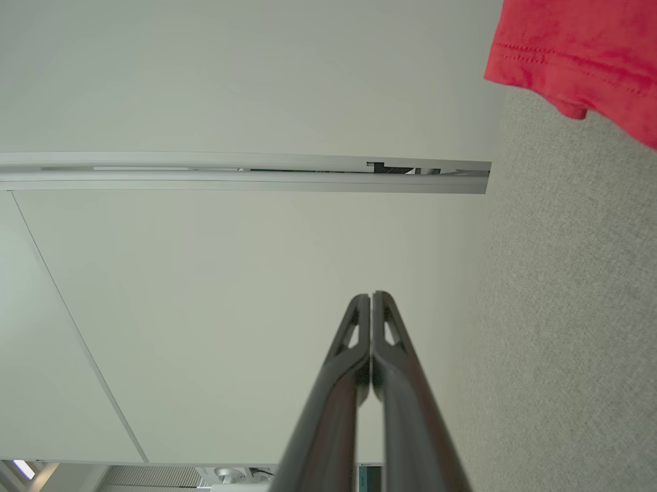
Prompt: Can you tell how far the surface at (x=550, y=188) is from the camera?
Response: I'd estimate 8.9 inches.

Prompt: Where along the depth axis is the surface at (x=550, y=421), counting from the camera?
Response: I'd say 8.5 inches.

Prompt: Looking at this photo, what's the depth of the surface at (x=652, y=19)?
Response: It's 3.6 inches away.

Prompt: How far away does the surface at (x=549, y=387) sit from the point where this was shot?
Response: Depth: 8.6 inches.

